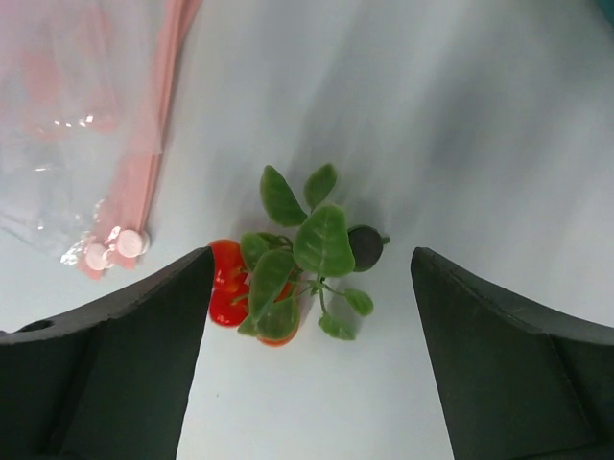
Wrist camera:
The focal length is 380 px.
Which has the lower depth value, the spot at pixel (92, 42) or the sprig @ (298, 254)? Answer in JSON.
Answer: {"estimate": "sprig @ (298, 254)"}
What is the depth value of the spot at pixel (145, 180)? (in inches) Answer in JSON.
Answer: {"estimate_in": 8.1}
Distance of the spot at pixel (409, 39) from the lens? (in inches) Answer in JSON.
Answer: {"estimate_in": 6.6}
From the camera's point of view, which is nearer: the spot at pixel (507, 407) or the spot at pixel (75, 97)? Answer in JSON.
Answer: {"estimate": "spot at pixel (507, 407)"}
